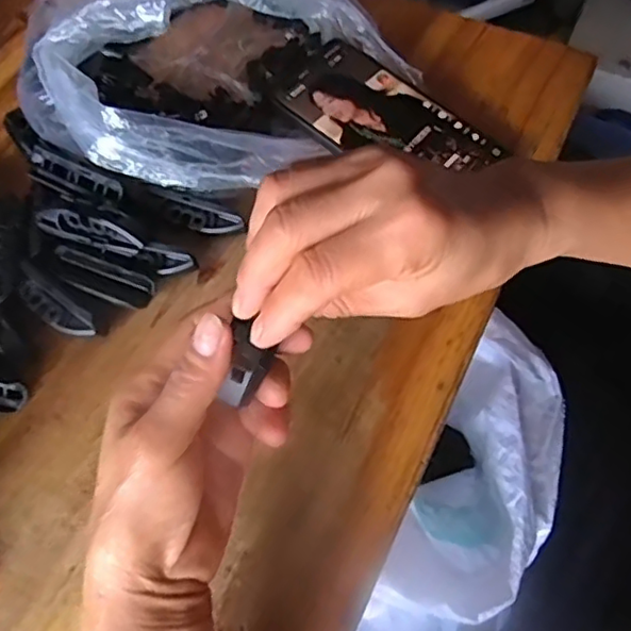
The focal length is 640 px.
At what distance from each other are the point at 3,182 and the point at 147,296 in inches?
5.43

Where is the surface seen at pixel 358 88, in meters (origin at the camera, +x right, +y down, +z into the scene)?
(0.030, -0.159, 0.434)

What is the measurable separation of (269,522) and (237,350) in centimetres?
11.4

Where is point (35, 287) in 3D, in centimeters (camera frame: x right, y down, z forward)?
(-16.4, -1.7, 38.6)

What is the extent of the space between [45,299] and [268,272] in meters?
0.202

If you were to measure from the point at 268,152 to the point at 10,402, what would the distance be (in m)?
0.208

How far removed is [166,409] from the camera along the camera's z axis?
0.254m

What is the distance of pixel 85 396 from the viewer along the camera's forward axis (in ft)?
1.225

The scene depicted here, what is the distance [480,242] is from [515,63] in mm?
301

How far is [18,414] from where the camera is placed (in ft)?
1.215

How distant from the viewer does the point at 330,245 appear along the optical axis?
0.725 feet

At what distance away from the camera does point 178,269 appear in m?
0.390

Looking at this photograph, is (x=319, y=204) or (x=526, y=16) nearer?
(x=319, y=204)

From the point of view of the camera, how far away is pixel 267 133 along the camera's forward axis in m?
0.425

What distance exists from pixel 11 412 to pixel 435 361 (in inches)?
9.29

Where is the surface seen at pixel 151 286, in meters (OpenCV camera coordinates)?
(-0.097, -0.018, 0.386)

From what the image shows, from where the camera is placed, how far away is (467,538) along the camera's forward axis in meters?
0.584

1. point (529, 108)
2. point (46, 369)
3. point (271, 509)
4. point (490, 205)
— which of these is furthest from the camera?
point (529, 108)

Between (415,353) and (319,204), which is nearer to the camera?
(319,204)

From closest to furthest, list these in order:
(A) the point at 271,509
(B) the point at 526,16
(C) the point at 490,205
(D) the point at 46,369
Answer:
(C) the point at 490,205, (A) the point at 271,509, (D) the point at 46,369, (B) the point at 526,16

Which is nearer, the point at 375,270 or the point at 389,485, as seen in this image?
the point at 375,270

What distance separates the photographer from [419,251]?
0.721ft

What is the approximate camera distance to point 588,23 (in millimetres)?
794
